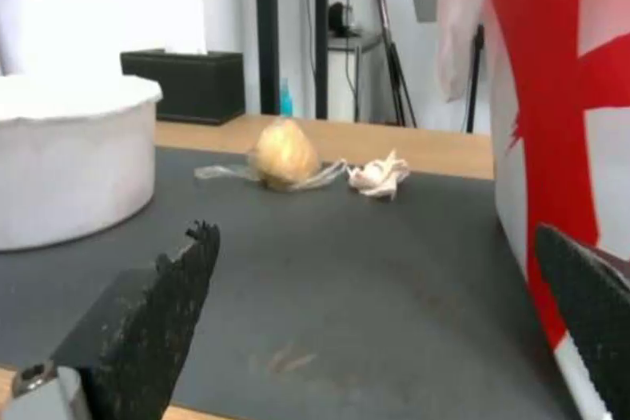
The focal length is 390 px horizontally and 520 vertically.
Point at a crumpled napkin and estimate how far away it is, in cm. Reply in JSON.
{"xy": [377, 175], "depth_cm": 49.7}
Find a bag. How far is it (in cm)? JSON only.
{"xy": [604, 70], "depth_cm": 19.0}
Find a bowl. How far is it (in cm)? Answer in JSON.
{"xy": [53, 158], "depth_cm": 32.8}
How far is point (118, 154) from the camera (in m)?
0.370
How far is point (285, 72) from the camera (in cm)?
134.6
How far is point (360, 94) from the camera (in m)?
2.045
